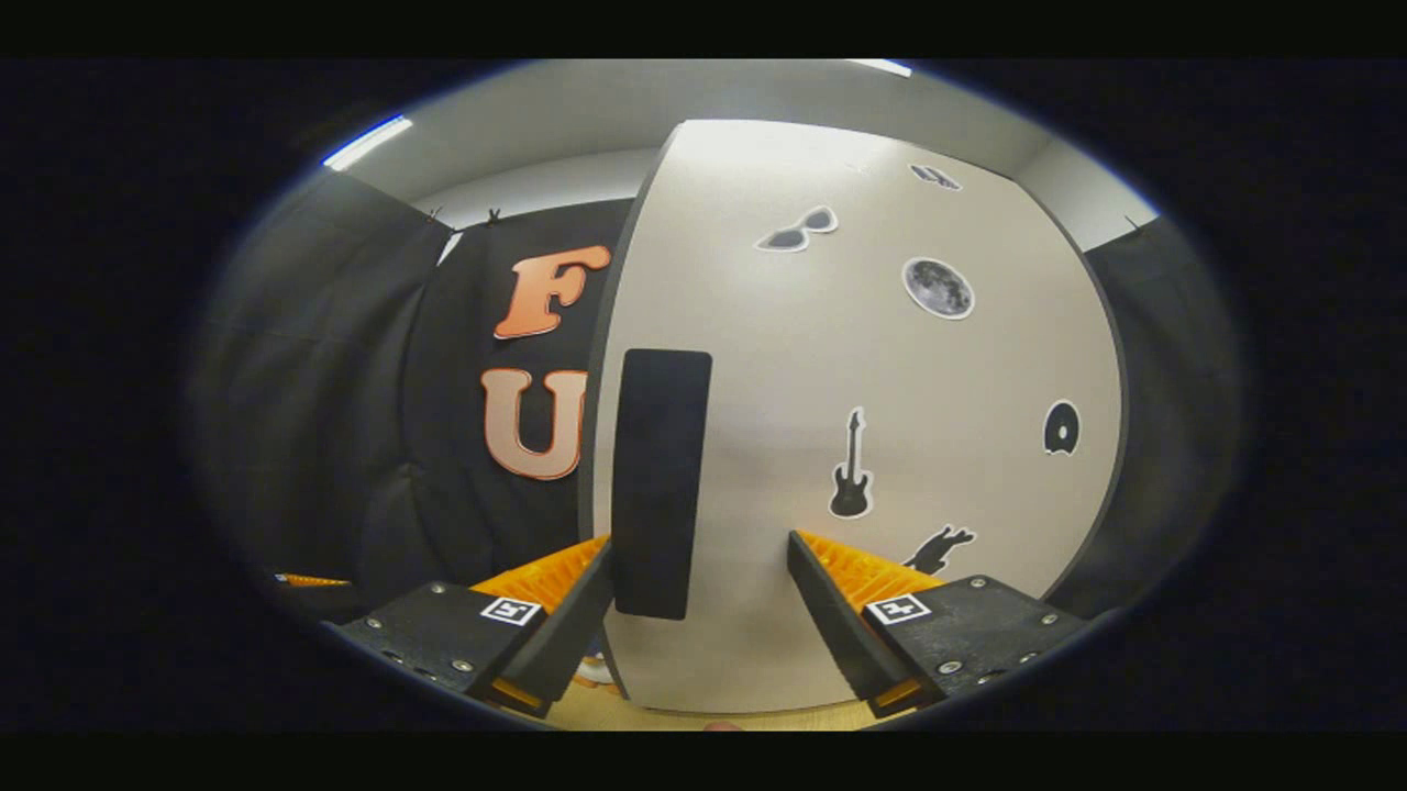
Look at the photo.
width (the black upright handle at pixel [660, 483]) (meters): 0.033
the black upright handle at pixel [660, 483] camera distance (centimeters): 12.4
